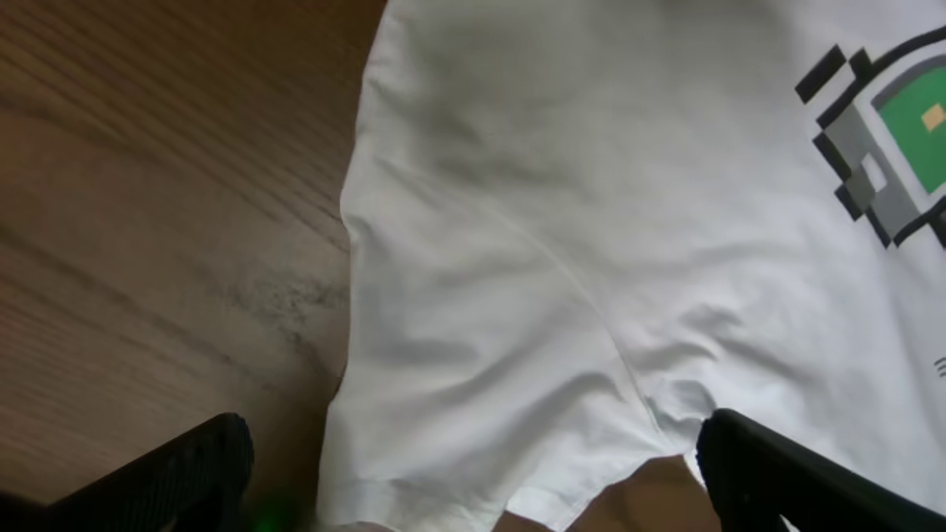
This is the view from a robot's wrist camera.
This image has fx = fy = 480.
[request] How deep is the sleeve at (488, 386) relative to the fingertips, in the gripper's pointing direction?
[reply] 12.0 centimeters along the approach axis.
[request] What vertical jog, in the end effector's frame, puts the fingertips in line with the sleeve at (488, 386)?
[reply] Move 8.8 centimeters down.
